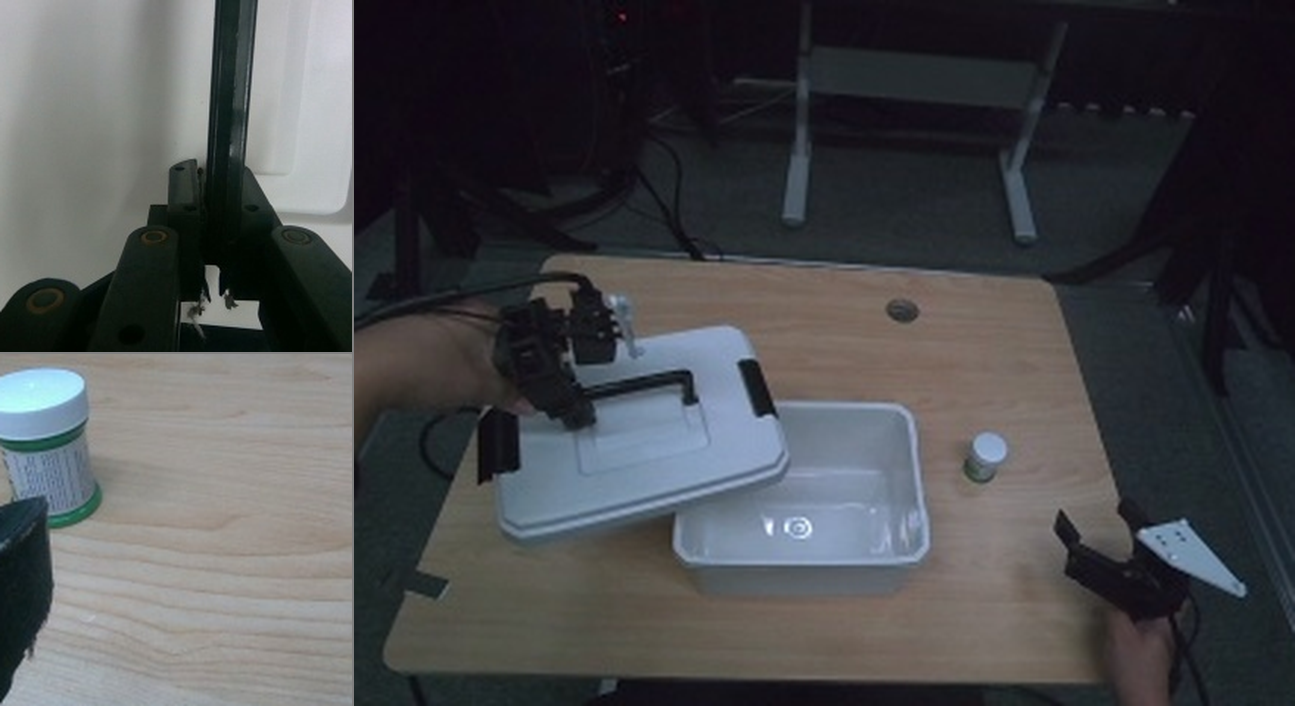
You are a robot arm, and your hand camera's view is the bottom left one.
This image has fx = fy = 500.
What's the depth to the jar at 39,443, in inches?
About 7.2 in from the camera.
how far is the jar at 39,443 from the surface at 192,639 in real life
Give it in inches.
Best guess: 3.5 in.
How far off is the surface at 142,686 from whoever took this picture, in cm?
It's 14.8 cm away.
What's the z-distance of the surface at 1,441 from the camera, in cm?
18.6 cm.
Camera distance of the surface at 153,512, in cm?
21.4 cm, roughly.
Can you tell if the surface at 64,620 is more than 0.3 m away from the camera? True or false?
False.
